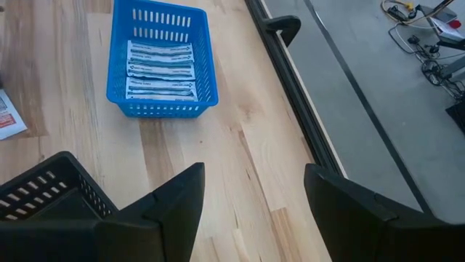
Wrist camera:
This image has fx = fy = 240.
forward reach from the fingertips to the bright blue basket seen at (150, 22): 25.4 centimeters
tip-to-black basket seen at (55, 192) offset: left by 17.8 centimeters / down by 7.5 centimeters / forward by 8.9 centimeters
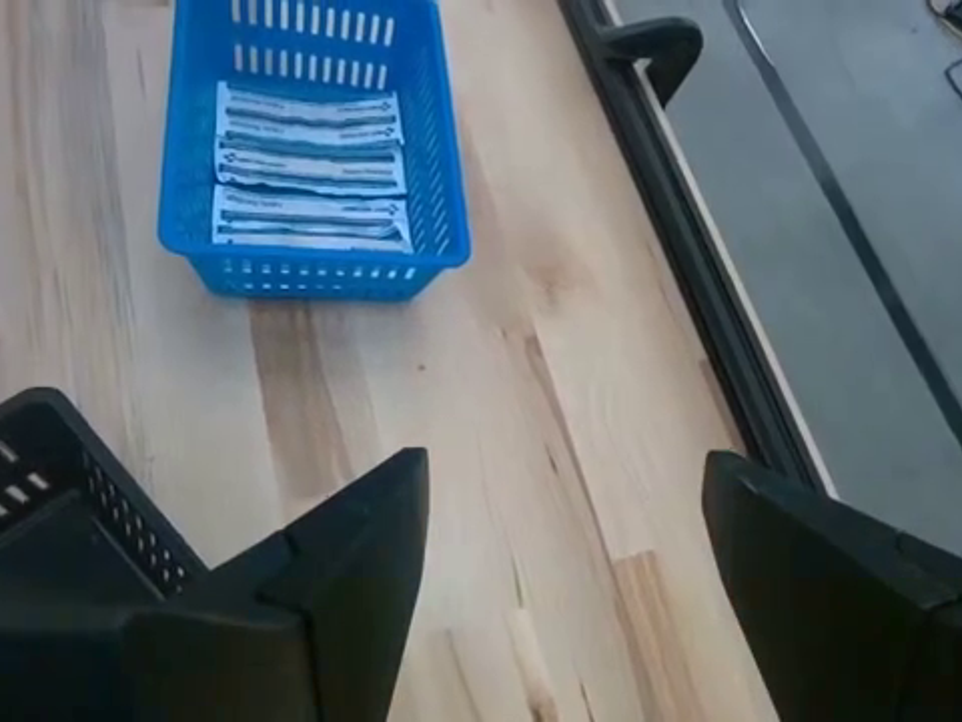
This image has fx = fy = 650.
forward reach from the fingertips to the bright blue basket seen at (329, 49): 26.2 centimeters
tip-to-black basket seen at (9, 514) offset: left by 18.0 centimeters / down by 6.9 centimeters / forward by 9.1 centimeters
